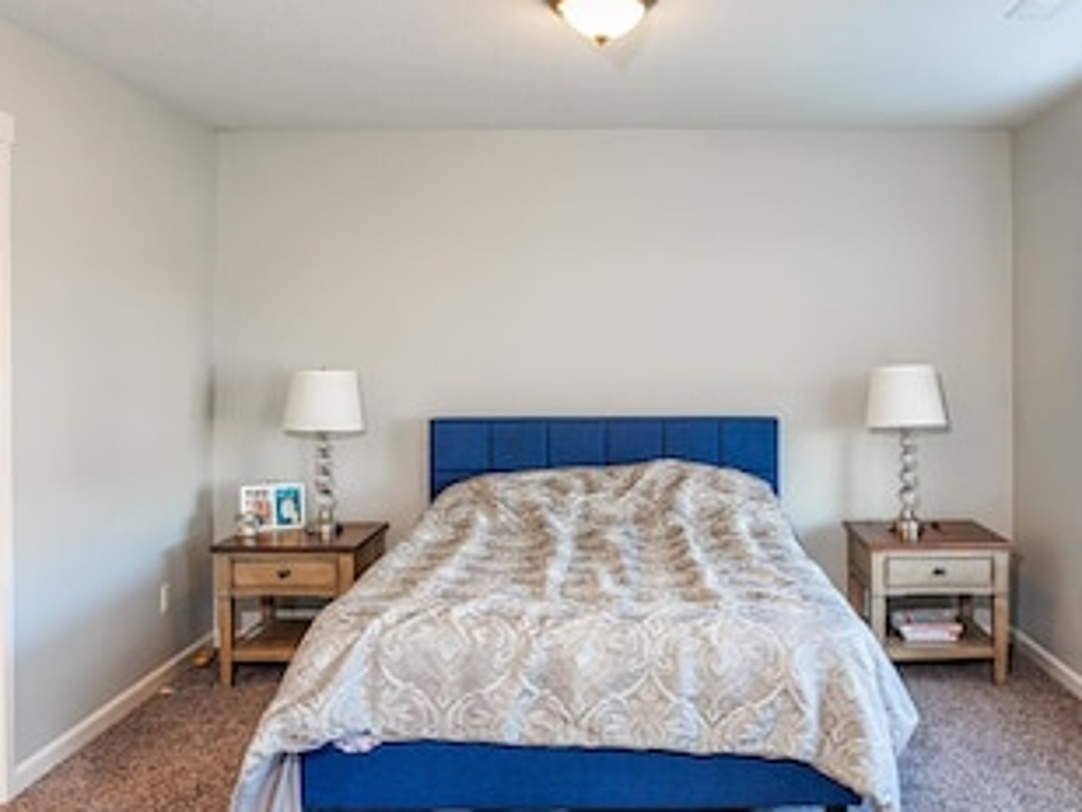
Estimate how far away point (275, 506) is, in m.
4.598
